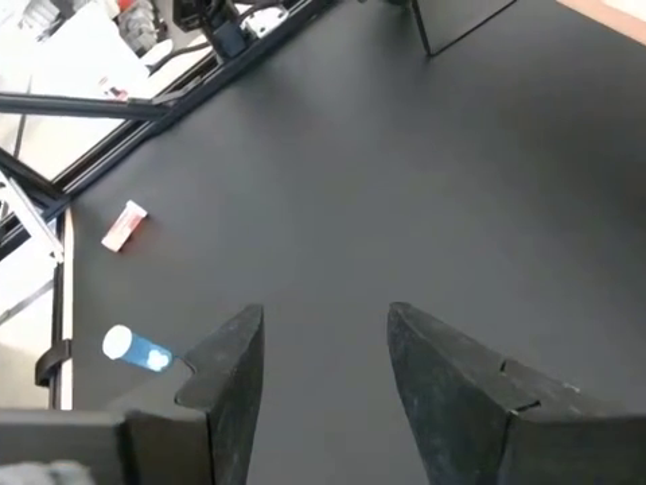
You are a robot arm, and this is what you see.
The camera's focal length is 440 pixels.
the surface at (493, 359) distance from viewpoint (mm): 76
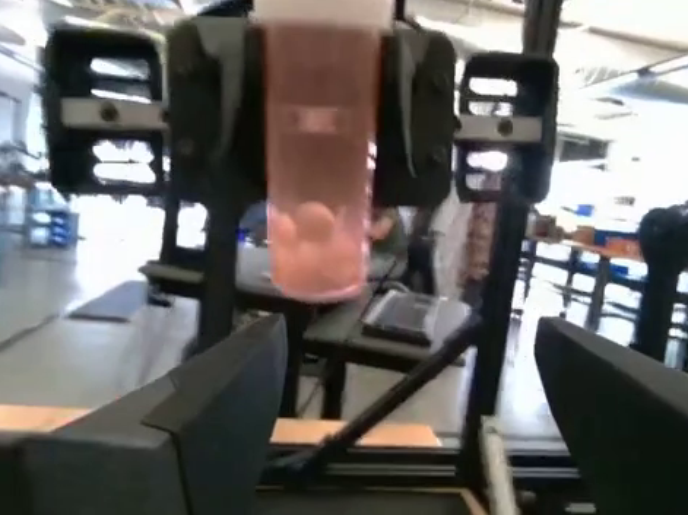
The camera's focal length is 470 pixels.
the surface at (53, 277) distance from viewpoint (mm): 4578
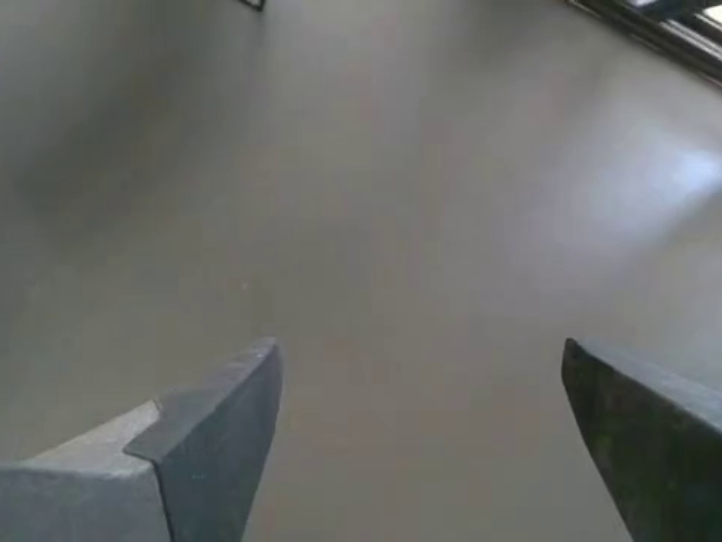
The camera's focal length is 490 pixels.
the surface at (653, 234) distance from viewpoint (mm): 357
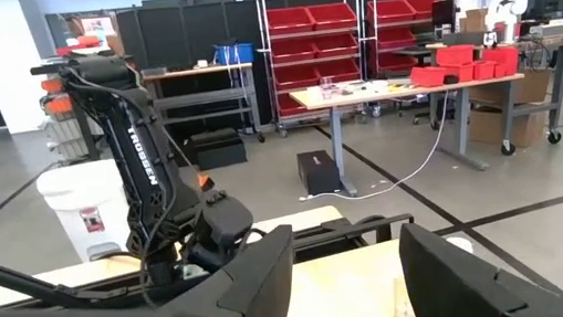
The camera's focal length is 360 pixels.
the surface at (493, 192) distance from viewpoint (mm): 2512
